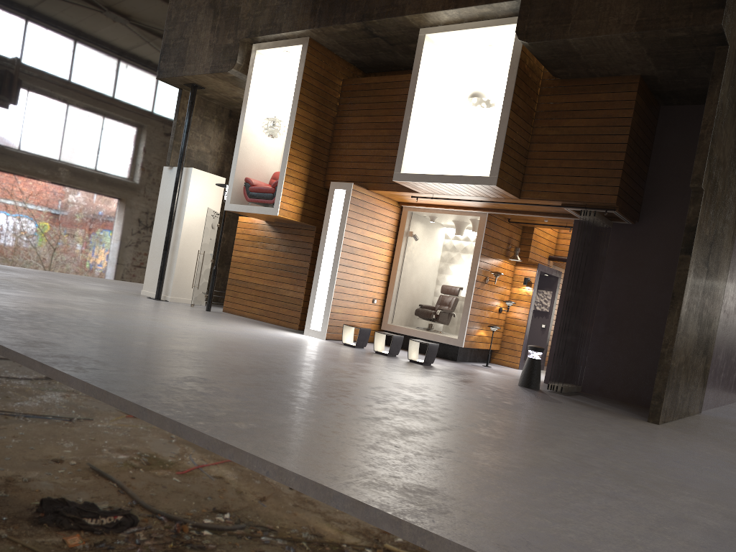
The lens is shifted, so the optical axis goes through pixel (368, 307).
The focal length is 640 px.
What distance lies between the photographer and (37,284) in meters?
13.1

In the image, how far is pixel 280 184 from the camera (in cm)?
1249

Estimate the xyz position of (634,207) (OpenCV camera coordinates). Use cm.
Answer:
(442, -167, 1057)

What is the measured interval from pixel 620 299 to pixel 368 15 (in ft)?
21.7

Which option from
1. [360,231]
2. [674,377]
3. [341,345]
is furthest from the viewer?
[360,231]

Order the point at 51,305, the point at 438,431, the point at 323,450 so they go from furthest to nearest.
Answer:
the point at 51,305, the point at 438,431, the point at 323,450

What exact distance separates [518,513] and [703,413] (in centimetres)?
928

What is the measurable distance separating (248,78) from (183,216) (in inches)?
144

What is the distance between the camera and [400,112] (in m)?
12.4

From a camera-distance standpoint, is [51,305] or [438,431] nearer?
[438,431]

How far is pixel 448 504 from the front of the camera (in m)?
3.52

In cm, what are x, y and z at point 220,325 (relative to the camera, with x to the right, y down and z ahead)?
(-267, 32, 1153)

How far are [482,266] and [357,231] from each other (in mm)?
2579

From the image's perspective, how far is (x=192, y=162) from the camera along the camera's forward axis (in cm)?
1585

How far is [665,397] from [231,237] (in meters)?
11.9

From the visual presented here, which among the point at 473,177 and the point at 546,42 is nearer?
the point at 546,42

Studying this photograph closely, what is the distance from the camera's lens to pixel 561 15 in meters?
9.06

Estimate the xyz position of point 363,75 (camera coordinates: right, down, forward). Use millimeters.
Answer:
(-101, -5048, 13809)

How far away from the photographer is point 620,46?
8901 millimetres

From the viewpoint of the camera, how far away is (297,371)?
7487 mm

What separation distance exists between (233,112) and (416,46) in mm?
6427

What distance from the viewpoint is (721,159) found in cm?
910

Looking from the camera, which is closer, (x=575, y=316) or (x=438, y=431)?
(x=438, y=431)
